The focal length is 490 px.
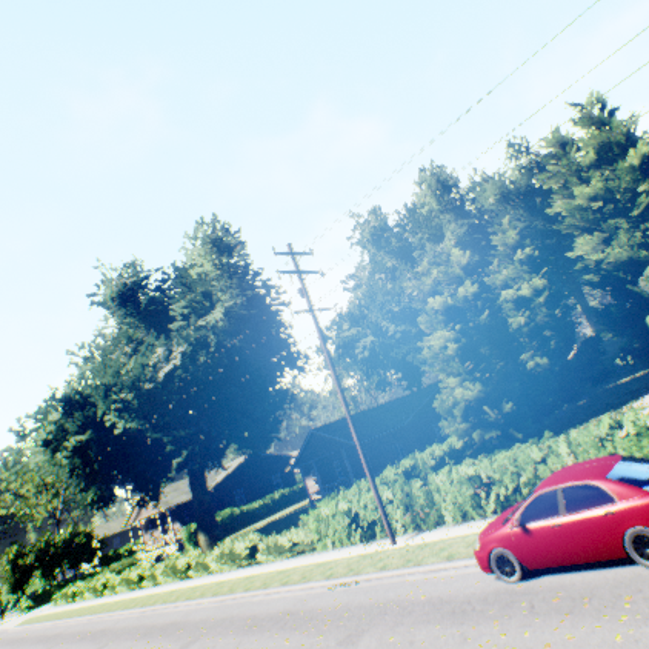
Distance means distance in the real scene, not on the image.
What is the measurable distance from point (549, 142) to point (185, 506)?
182ft

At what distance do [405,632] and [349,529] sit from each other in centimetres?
1039

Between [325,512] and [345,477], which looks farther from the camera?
[345,477]

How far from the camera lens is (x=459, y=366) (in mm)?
28720

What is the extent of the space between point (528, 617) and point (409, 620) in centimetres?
304

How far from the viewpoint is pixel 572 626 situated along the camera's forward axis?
309 inches

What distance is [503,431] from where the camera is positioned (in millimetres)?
27685

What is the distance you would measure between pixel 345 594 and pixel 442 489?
446cm

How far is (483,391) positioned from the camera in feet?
92.9

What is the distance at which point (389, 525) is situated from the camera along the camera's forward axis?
17942 mm

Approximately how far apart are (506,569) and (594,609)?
2654 millimetres

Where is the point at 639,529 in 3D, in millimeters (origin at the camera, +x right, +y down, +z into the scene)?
(5544, 3579, 8462)

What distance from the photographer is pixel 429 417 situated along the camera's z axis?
3995 cm

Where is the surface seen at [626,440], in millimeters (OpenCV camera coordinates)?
(7951, 3024, 12438)

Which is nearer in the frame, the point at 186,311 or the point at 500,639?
the point at 500,639

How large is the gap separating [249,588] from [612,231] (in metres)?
38.4

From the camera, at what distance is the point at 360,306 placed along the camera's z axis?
181 ft

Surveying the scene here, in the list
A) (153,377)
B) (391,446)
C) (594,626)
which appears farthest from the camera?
(391,446)

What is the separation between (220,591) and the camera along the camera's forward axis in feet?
76.0

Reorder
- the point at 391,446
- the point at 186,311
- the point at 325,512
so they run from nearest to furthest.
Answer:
the point at 325,512, the point at 186,311, the point at 391,446

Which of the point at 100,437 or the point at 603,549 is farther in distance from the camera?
the point at 100,437

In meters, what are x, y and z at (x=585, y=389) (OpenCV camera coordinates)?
(18.78, 4.64, 34.01)

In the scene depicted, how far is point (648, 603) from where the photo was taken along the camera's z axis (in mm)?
7473
